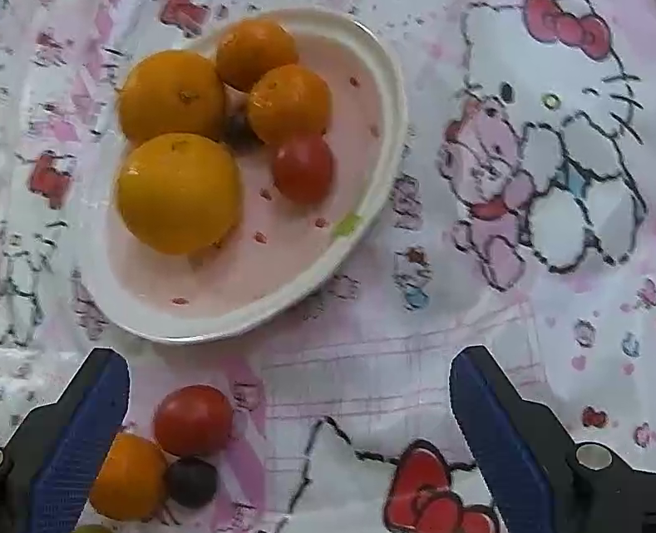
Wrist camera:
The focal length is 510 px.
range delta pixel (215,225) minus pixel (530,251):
4.9cm.
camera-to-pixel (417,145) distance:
22.3cm.
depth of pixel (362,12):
26.1cm.
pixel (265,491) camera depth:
20.1cm.
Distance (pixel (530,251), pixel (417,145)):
7.3cm.
